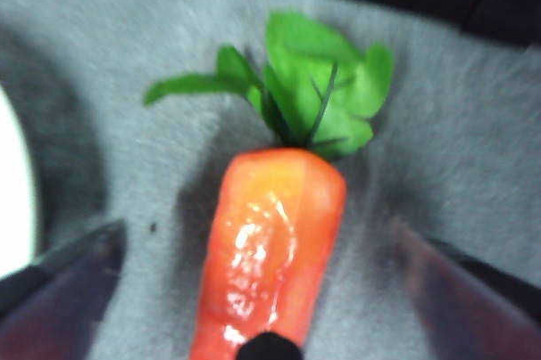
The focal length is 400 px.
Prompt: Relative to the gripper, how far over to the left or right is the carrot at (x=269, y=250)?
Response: right by 2 millimetres

